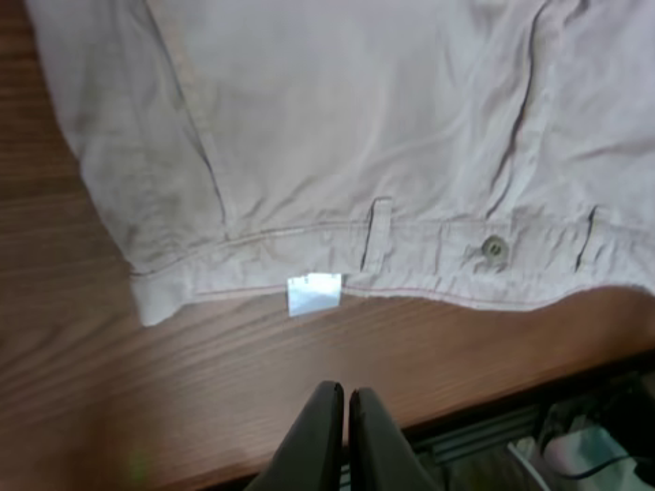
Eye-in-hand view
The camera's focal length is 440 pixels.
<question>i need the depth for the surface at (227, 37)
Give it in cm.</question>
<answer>Approx. 22.0 centimeters.</answer>
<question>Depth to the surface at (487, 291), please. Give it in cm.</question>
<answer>Approx. 32.2 centimeters.</answer>
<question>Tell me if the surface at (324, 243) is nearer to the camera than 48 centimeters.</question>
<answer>Yes.</answer>
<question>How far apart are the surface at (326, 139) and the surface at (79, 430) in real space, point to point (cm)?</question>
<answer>Approx. 26.6 centimeters.</answer>
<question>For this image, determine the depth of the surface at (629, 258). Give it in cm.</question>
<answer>Approx. 35.7 centimeters.</answer>
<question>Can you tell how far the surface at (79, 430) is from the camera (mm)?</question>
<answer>Approx. 317 millimeters.</answer>
